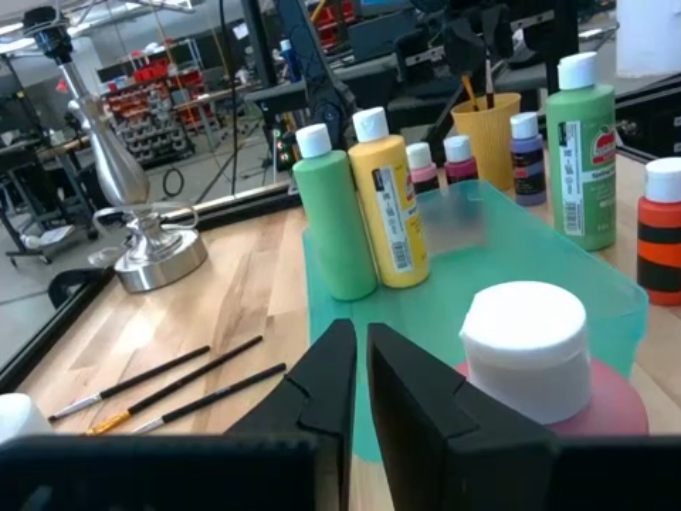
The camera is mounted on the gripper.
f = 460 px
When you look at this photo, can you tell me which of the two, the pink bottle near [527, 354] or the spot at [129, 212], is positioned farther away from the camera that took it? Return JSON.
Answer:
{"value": "spot at [129, 212]"}
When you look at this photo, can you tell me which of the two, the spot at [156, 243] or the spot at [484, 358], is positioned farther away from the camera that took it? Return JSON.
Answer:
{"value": "spot at [156, 243]"}
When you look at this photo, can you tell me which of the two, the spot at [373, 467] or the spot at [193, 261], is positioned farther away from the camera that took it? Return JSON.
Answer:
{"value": "spot at [193, 261]"}
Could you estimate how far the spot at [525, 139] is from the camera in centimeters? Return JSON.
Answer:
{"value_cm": 51.0}
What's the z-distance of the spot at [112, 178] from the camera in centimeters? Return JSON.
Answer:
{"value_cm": 57.7}
